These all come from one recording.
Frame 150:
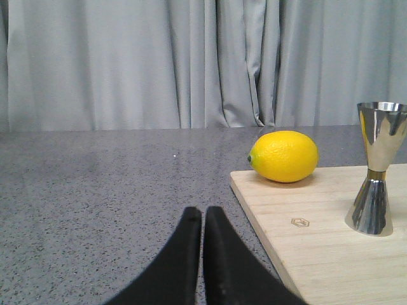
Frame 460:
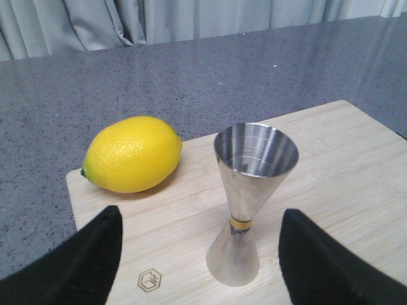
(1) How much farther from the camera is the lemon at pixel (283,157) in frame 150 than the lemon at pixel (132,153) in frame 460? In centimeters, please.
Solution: 10.7 cm
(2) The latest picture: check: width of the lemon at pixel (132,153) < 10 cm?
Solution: Yes
